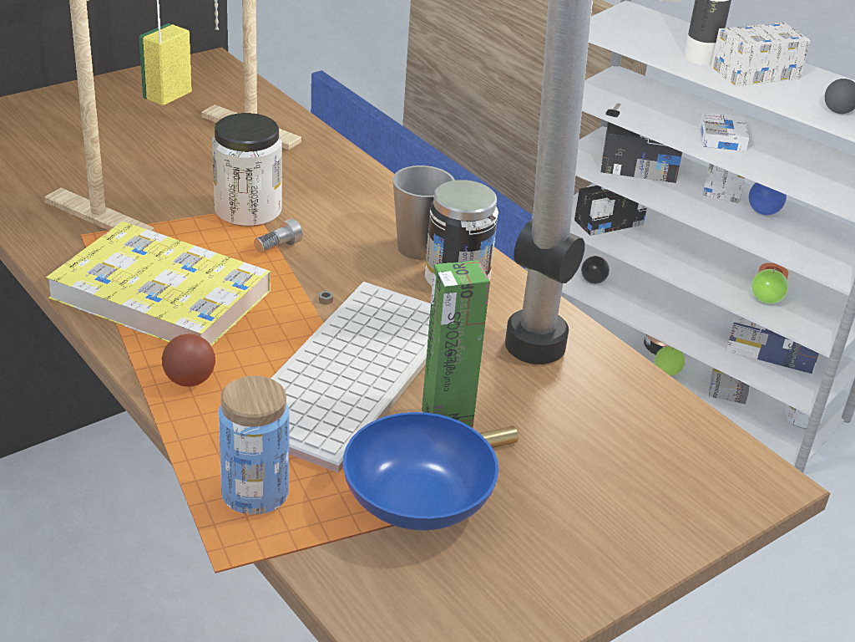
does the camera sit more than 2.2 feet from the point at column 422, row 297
Yes.
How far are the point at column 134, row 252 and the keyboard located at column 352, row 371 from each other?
Approximately 1.1 feet.
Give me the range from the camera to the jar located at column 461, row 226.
Approximately 4.8 feet.
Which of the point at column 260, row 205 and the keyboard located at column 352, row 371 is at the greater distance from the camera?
The point at column 260, row 205.
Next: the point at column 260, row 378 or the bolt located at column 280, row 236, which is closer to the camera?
The point at column 260, row 378.
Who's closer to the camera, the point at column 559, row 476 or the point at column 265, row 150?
The point at column 559, row 476.
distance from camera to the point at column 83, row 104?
Approximately 5.0 feet.
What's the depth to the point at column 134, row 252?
Approximately 5.0 feet.
